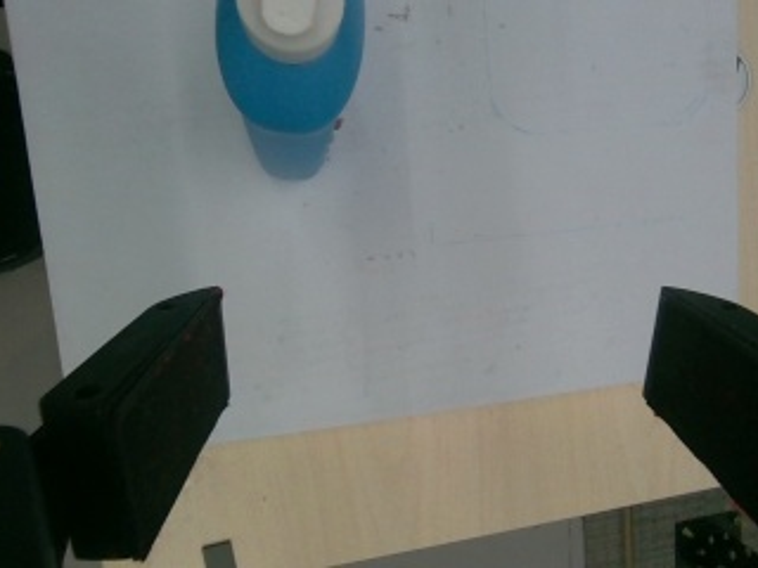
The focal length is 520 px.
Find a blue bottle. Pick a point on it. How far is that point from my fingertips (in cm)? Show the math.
Where the fingertips would meet: at (428, 323), depth ≈ 11.2 cm
Blue bottle: at (290, 41), depth ≈ 15.5 cm
Ahead = object depth - fingertip depth = 15.5 - 11.2 = 4.3 cm
Right of the fingertips ≈ -3.8 cm
Down from the fingertips ≈ -8.2 cm
Distance = √(ahead² + right² + down²) = √(4.3² + (-3.8)² + (-8.2)²) = 10.0 cm
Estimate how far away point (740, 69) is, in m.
0.42
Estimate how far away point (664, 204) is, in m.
0.40
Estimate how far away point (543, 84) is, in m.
0.37
